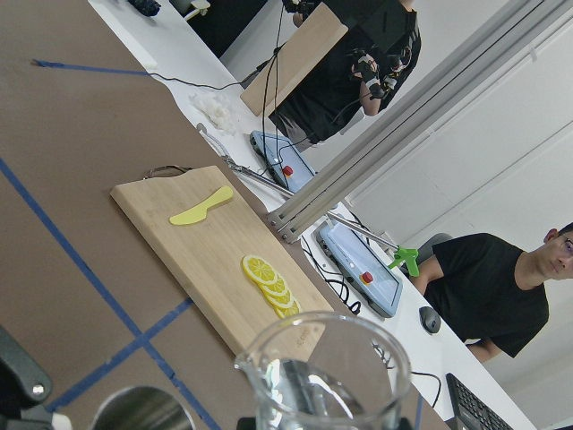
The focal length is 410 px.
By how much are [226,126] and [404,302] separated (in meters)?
0.748

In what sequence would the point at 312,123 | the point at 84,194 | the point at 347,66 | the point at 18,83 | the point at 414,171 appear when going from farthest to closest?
the point at 414,171, the point at 312,123, the point at 347,66, the point at 18,83, the point at 84,194

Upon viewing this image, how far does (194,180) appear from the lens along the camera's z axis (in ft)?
2.126

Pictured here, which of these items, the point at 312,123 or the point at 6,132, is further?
the point at 312,123

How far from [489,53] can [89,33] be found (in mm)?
668

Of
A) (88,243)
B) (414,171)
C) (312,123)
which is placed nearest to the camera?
(88,243)

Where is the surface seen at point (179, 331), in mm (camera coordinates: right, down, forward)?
(-122, 133, 467)

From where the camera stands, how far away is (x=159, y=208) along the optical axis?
0.548 meters

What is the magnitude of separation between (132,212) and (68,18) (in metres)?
0.446

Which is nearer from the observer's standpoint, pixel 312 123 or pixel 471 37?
pixel 471 37

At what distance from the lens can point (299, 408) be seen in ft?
0.415

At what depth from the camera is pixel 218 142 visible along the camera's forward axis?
1.059 m

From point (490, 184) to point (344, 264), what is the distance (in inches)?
67.02

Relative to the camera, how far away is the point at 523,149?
90.29 inches

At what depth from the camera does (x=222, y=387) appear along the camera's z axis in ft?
1.515

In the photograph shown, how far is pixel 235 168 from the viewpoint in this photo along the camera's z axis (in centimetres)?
100.4

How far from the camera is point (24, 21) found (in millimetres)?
627

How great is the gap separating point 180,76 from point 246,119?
9.52 inches

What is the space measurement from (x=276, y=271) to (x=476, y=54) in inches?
16.85

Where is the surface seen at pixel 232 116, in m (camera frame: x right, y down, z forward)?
(-0.157, -0.278, 1.177)

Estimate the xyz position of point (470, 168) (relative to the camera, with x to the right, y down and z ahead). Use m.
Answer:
(1.065, -0.261, 2.412)

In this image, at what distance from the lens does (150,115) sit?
2.348 ft

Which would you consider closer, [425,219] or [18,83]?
[18,83]
